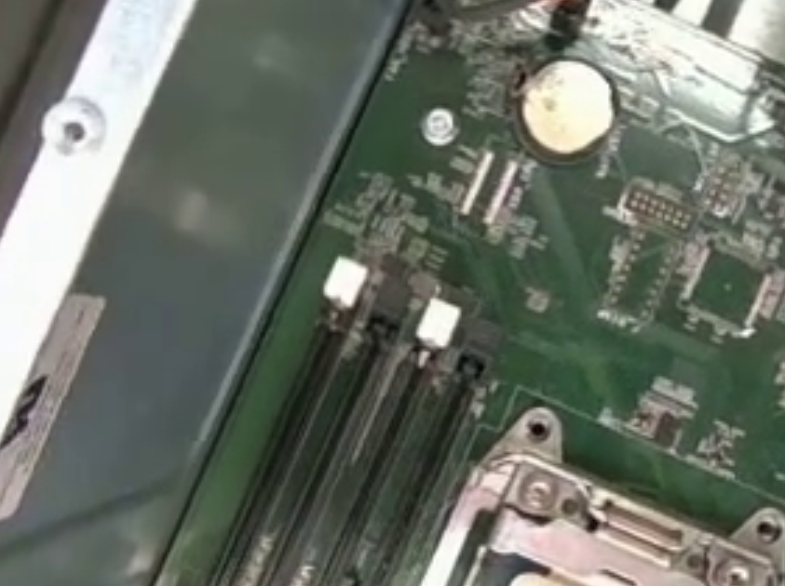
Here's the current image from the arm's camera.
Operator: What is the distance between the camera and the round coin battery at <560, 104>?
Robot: 9.4 in.
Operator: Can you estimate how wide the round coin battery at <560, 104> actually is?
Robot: 0.8 in.
